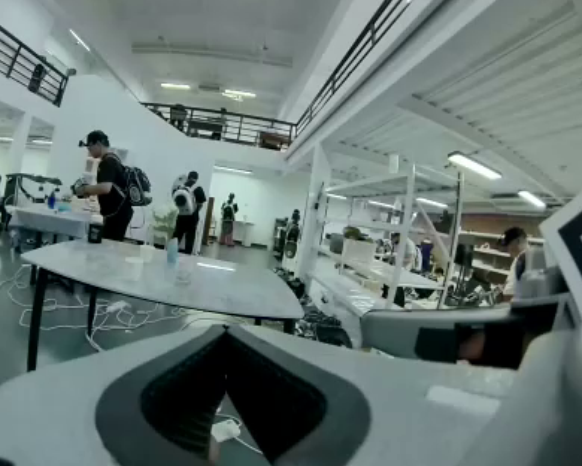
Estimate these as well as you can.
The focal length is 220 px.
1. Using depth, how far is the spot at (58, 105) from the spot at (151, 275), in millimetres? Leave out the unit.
5599
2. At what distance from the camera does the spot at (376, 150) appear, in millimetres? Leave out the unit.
4242
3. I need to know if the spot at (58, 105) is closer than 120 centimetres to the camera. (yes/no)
No.
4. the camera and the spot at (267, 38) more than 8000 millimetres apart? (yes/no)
No.
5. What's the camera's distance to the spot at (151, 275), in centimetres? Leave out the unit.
77.8
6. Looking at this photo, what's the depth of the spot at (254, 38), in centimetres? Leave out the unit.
450.5
